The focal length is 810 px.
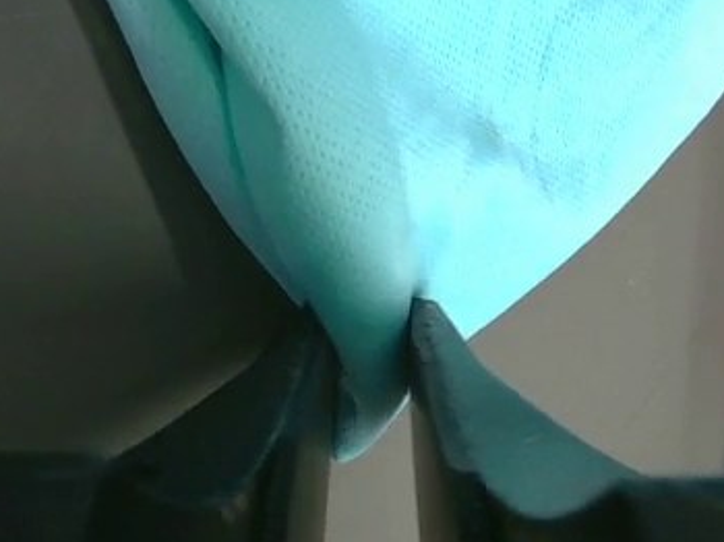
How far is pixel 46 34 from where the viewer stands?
0.10 m

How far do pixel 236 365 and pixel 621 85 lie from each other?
0.311ft

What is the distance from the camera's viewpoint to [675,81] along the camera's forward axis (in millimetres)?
174

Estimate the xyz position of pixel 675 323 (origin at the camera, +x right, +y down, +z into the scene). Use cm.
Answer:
(12.3, 2.1, 31.9)

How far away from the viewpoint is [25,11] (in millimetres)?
93

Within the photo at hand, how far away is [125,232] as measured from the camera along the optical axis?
114mm

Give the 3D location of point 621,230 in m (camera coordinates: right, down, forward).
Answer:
(0.080, -0.013, 0.249)

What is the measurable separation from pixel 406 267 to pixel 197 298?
0.109ft

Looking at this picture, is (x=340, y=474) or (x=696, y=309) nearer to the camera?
(x=340, y=474)

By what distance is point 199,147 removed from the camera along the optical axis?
110 mm

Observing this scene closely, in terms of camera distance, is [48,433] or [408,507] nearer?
[48,433]

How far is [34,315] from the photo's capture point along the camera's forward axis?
10.8 centimetres

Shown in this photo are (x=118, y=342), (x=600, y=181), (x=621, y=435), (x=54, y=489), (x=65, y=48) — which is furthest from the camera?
(x=621, y=435)

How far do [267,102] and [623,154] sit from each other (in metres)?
0.10

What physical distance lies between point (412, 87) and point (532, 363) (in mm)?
125

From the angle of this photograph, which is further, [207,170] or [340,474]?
[340,474]

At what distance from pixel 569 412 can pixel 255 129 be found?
18.8cm

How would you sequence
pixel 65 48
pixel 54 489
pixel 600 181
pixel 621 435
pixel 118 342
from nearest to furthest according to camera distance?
1. pixel 54 489
2. pixel 65 48
3. pixel 118 342
4. pixel 600 181
5. pixel 621 435

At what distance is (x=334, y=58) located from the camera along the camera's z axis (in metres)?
0.11

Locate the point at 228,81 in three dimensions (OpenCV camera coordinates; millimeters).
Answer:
(-17, -25, 104)

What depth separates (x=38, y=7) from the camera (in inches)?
3.70

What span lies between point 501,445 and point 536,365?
0.15 m

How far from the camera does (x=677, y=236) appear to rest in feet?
0.95
